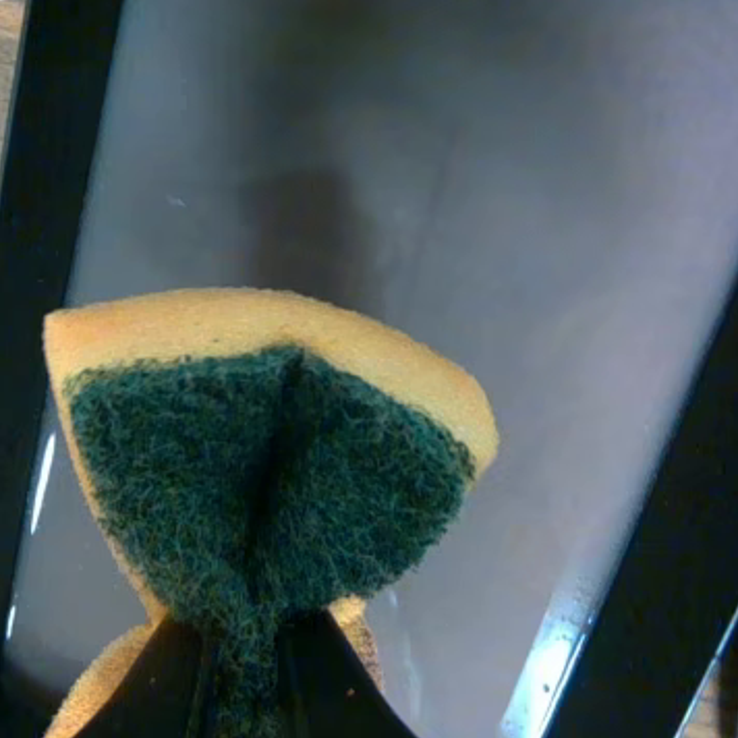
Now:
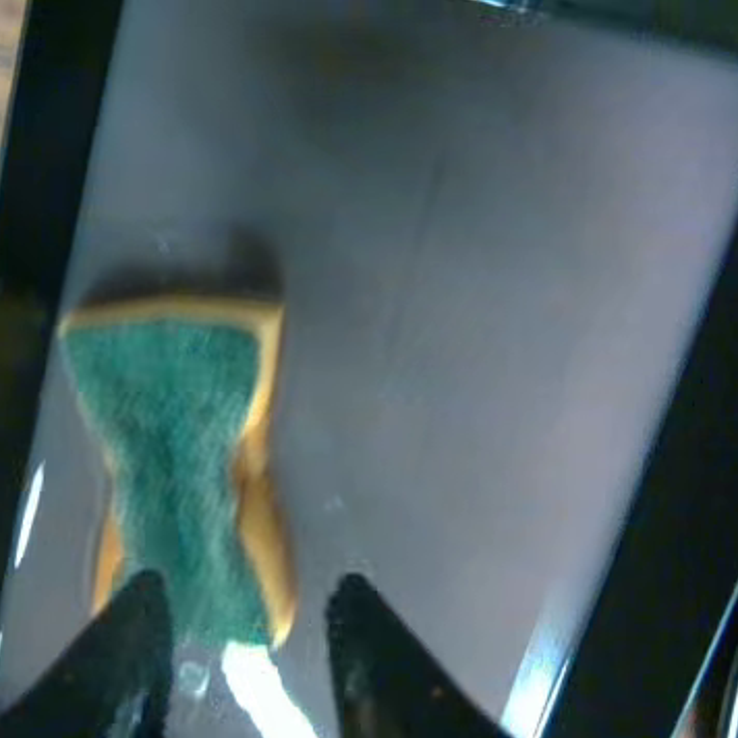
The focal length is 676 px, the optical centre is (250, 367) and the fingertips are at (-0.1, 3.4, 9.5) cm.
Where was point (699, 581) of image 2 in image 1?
[735, 525]
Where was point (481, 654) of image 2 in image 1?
[501, 616]
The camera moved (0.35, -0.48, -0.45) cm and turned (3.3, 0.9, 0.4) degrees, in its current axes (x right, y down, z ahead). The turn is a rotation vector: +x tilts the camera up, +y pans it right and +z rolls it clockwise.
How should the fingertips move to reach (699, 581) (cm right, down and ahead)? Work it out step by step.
Same point in image 1: (735, 525)
Lens distortion: small
Without the rotation = (735, 525) rotated by (-3.3, -0.9, -0.4) degrees = (727, 561)
Shift in x = 727 - 699 = 28 px
Pixels from centre = 727 - 250 = 477 px
Depth = (focal length × move right - pixels from centre × move ahead) / shift = (676 × 0.35 - 477 × (-0.45)) / 28 = (236.6 - (-214.65)) / 28 = 451.25 / 28 = 16.1 cm
Right of the camera = (x - centre x) × depth / focal length = (699 - 250) × 16.1 / 676 = 10.7 cm
Down from the camera = (y - centre y) × depth / focal length = (581 - 367) × 16.1 / 676 = 5.1 cm
Offset = (right, down, depth) - fingertips = (10.7, 5.1, 16.1) - (-0.1, 3.4, 9.5) = (10.8, 1.7, 6.6) cm
Between the fingers? no
